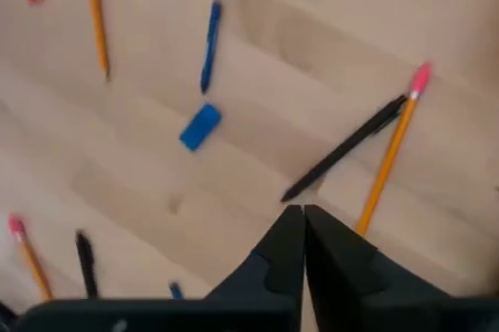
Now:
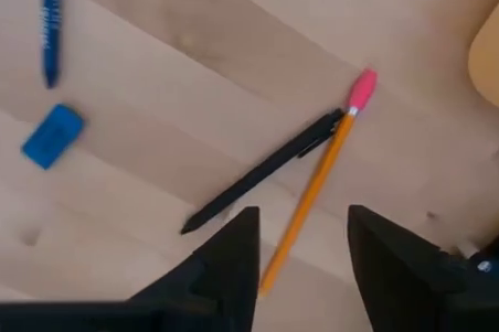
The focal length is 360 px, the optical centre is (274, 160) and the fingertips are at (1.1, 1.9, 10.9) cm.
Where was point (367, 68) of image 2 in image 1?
[424, 62]
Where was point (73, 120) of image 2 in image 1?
[214, 115]
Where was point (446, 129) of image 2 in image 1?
out of view
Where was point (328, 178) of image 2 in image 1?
[399, 154]
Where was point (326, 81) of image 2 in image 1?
[391, 74]
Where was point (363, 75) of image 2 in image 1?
[421, 67]
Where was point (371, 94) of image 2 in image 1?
[428, 80]
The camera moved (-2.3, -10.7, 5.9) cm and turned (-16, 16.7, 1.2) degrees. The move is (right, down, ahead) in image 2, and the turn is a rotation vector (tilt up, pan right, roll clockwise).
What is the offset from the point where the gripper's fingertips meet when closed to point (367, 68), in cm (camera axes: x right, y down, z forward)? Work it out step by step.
Match in image 1: (424, 62)
Lens distortion: small
With the camera's turn undone = (424, 62) rotated by (16, -16.7, -1.2) degrees = (318, -48)
Shift in y = -48 - 68 = -116 px
Pixels from centre = -48 - 160 = -208 px
Depth = (focal length * move down - pixels from centre * move ahead) / shift = (360 * (-10.7) - (-208) * 5.9) / (-116) = (-3852 - (-1227.2)) / (-116) = -2624.8 / (-116) = 22.6 cm
Right of the camera = (x - centre x) * depth / focal length = (367 - 274) * 22.6 / 360 = 5.8 cm
Down from the camera = (y - centre y) * depth / focal length = (68 - 160) * 22.6 / 360 = -5.8 cm
Offset = (right, down, depth) - fingertips = (5.8, -5.8, 22.6) - (1.1, 1.9, 10.9) = (4.7, -7.7, 11.7) cm
Is that point where the fingertips would close? no
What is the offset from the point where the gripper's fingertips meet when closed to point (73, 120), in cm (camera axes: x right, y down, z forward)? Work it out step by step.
Match in image 1: (214, 115)
Lens distortion: small
With the camera's turn undone = (214, 115) rotated by (16, -16.7, -1.2) degrees = (84, -3)
Shift in y = -3 - 120 = -123 px
Pixels from centre = -3 - 160 = -163 px
Depth = (focal length * move down - pixels from centre * move ahead) / shift = (360 * (-10.7) - (-163) * 5.9) / (-123) = (-3852 - (-961.7)) / (-123) = -2890.3 / (-123) = 23.5 cm
Right of the camera ≈ -13.3 cm
Down from the camera ≈ -2.6 cm
Offset = (right, down, depth) - fingertips = (-13.3, -2.6, 23.5) - (1.1, 1.9, 10.9) = (-14.4, -4.5, 12.6) cm
Is that point where the fingertips would close? no
